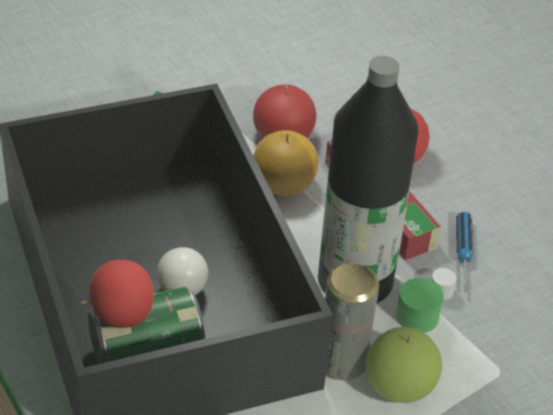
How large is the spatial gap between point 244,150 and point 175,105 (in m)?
0.124

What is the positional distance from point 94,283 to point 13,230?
268 mm

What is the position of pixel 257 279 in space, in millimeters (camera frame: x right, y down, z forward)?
(-21, 82, 1517)

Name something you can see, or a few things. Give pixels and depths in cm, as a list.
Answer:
- ball (182,270): 145.2 cm
- bottle (369,177): 135.9 cm

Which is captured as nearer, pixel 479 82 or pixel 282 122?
pixel 282 122

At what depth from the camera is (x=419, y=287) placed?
1.473 m

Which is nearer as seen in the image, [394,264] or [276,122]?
[394,264]

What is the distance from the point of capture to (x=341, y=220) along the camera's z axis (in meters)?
1.416

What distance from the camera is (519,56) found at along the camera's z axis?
184.4cm

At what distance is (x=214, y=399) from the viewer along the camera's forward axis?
135.9 centimetres

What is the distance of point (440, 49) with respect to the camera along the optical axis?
184.6 cm

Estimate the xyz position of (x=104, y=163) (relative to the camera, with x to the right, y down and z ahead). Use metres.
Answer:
(-0.206, -0.052, 1.596)

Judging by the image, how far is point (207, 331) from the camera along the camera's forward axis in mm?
1458

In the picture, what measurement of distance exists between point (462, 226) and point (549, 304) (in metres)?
0.138

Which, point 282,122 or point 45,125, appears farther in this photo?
point 282,122

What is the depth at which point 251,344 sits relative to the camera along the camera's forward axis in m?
1.317

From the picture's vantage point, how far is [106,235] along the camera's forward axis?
155.5 centimetres

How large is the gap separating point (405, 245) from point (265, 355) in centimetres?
27.9
